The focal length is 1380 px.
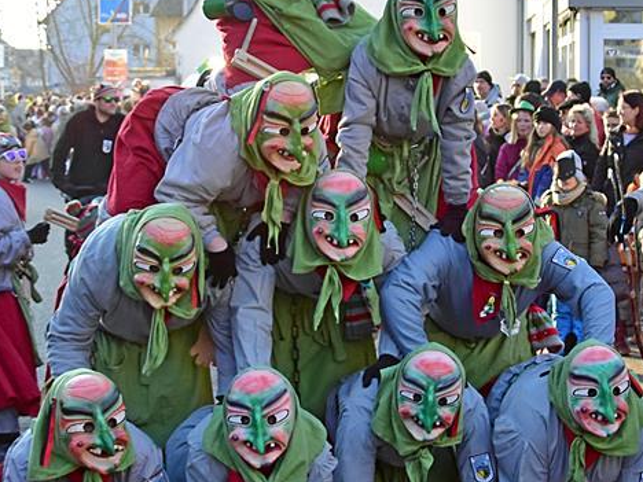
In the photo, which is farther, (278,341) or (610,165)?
(610,165)

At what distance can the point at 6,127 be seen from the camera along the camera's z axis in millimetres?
9283

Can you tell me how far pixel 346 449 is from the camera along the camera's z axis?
17.0ft

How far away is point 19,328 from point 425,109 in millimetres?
2650

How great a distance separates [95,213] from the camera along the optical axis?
7.75 metres

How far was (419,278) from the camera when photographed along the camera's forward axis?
5.59 meters

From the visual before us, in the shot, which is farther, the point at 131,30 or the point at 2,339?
the point at 131,30

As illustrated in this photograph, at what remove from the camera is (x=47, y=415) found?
15.6 feet

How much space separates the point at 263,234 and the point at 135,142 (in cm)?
96

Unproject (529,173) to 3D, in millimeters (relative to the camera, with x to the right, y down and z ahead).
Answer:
(1473, -476, 9700)

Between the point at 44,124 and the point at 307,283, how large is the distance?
78.1ft

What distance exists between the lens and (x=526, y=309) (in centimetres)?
586

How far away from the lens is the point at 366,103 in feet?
19.4

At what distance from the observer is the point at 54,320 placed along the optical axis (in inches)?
213

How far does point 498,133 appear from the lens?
468 inches

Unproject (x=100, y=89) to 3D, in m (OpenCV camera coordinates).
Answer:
(-1.71, -1.18, 10.75)

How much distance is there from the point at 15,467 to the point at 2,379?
2464mm

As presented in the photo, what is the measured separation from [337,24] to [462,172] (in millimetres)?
1000

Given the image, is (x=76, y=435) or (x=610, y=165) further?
(x=610, y=165)

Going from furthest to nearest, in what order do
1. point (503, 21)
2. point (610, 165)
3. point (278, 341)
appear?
point (503, 21)
point (610, 165)
point (278, 341)

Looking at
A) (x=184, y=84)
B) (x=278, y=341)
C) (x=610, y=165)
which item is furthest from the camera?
(x=610, y=165)

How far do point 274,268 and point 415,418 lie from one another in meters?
0.89

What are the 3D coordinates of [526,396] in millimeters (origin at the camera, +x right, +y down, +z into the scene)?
(784, 591, 5269)
